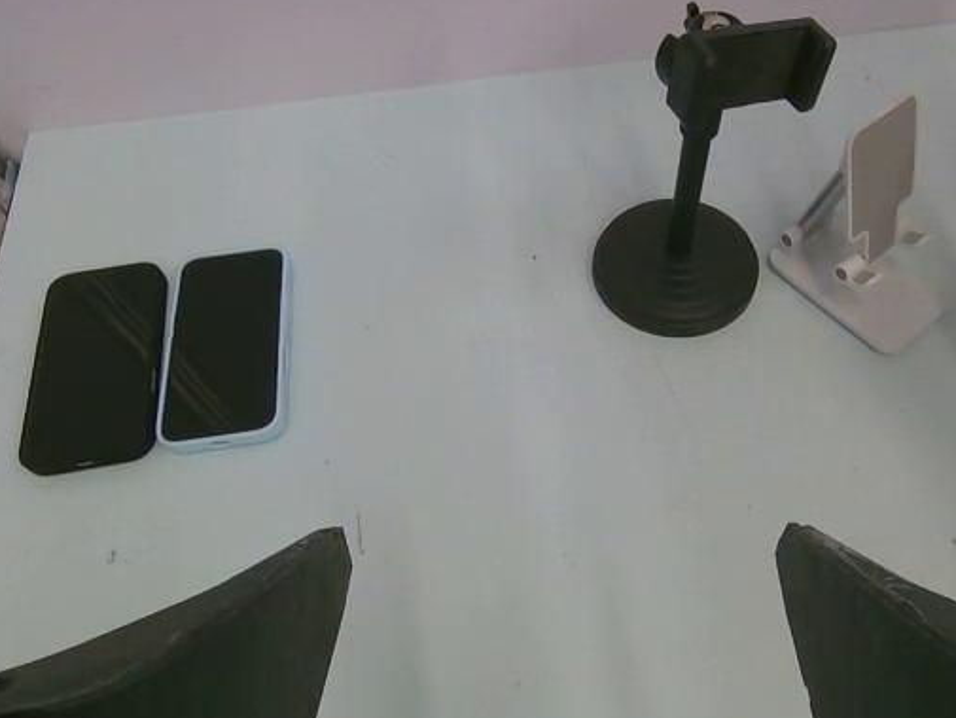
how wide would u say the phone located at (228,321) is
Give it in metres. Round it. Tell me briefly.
0.08 meters
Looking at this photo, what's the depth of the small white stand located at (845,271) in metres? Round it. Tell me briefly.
Roughly 0.50 meters.
